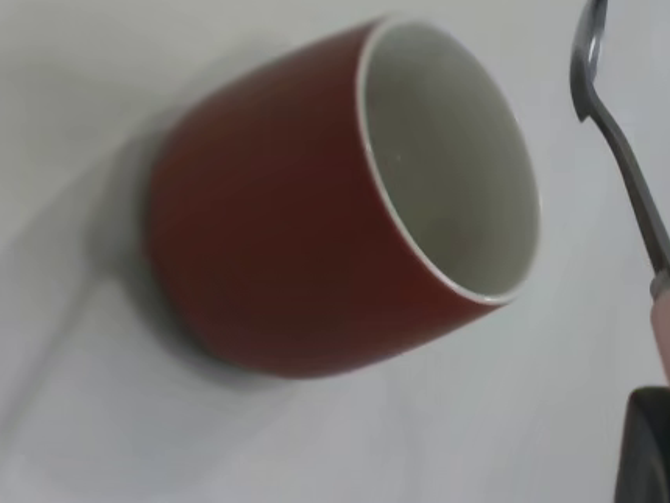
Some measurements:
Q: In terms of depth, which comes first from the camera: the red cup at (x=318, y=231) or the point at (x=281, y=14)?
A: the red cup at (x=318, y=231)
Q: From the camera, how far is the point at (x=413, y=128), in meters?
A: 0.29 m
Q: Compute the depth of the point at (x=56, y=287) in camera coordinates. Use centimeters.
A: 25 cm
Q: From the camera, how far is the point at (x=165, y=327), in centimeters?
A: 28 cm
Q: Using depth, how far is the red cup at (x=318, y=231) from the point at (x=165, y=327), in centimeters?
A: 7 cm
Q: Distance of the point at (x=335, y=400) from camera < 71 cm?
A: yes
